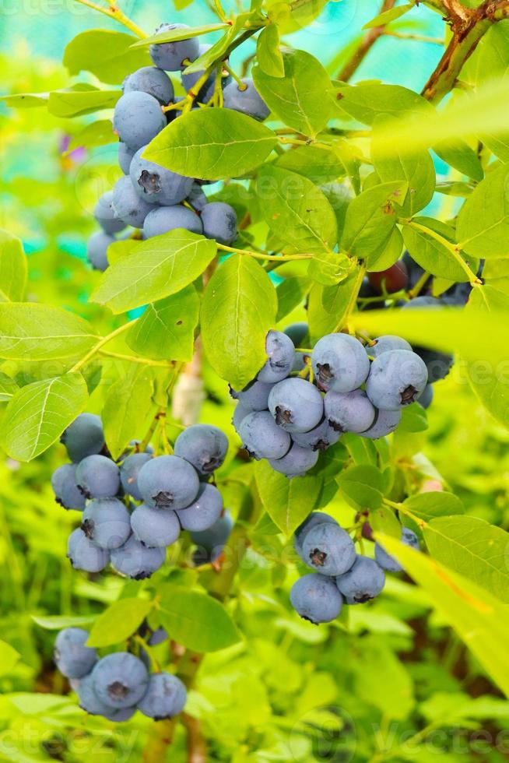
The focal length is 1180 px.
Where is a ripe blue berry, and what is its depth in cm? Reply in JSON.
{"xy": [396, 379], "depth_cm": 29.7}
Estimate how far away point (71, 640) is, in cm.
40.8
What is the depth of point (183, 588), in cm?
39.2
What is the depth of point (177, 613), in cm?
38.9
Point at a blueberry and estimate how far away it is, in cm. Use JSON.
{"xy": [157, 181], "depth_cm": 31.0}
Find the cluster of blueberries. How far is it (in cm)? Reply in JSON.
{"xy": [152, 181], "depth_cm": 31.0}
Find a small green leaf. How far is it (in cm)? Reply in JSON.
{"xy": [212, 145], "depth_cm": 30.3}
